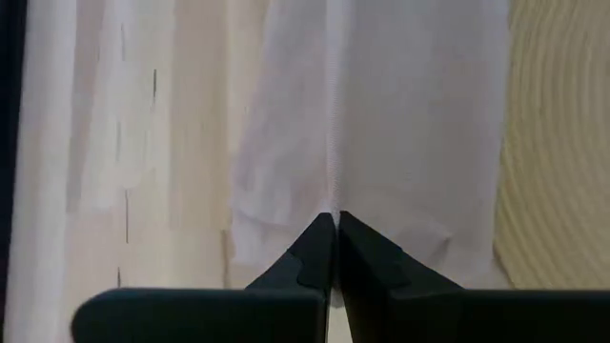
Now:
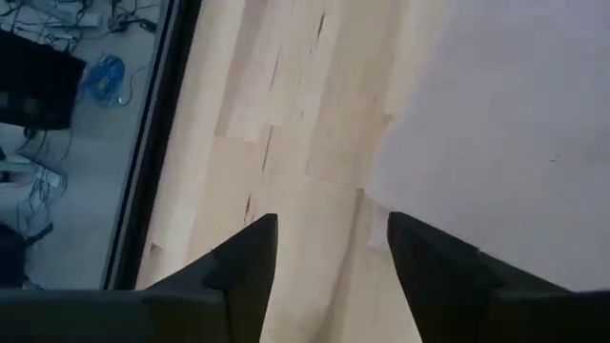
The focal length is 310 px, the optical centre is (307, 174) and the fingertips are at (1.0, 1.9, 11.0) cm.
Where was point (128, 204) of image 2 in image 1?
out of view
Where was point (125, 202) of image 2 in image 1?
out of view
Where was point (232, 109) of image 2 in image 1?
[80, 181]
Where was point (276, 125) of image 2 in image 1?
[131, 187]
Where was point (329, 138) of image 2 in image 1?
[185, 189]
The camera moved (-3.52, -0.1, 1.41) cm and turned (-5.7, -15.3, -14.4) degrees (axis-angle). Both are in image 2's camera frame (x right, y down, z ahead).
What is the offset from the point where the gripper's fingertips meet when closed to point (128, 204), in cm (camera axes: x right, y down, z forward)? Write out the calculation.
Same point in image 1: out of view, so can't triangulate
Depth ≈ 25.9 cm
Right of the camera = (x - centre x) · depth / focal length = (128 - 307) · 25.9 / 310 = -15.0 cm
Down from the camera = (y - centre y) · depth / focal length = (204 - 174) · 25.9 / 310 = 2.5 cm
From the fingertips = (right, down, depth) - fingertips = (-15.0, 2.5, 25.9) - (1.0, 1.9, 11.0) = (-16.0, 0.6, 14.9) cm
Would closing now pinch that exact spot? no
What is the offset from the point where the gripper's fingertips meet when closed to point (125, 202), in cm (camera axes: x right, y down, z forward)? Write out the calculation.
Same point in image 1: out of view, so can't triangulate
Depth ≈ 26.1 cm
Right of the camera ≈ -15.5 cm
Down from the camera ≈ 2.4 cm
From the fingertips = (right, down, depth) - fingertips = (-15.5, 2.4, 26.1) - (1.0, 1.9, 11.0) = (-16.5, 0.5, 15.1) cm
Would closing now pinch that exact spot? no
